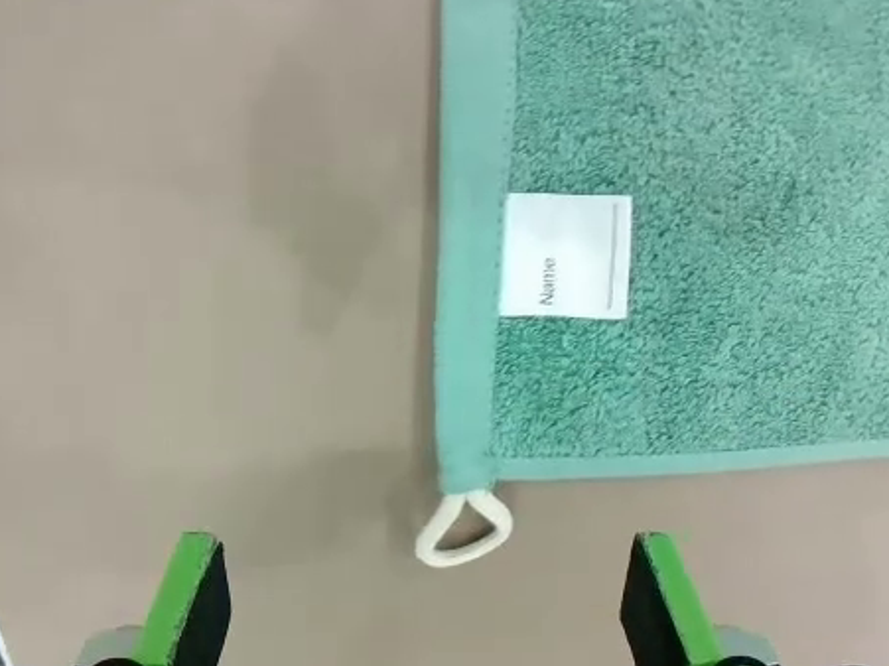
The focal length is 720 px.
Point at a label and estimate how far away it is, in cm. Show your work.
Location: (568, 257)
Edge pixels: (503, 254), (629, 257)
Size in the image = sqrt((629 - 503)**2 + (257 - 254)**2) = 126 px
Real size ~ 3.3 cm
Distance = focal length * real size / size in the image = 720 * 3.3 / 126 = 18.9 cm
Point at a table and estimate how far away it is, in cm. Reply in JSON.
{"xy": [166, 176], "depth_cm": 16.7}
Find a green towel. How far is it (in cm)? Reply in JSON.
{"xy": [755, 138], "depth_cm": 16.8}
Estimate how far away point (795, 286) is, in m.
0.185
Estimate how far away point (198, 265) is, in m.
0.176
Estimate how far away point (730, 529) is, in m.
0.217
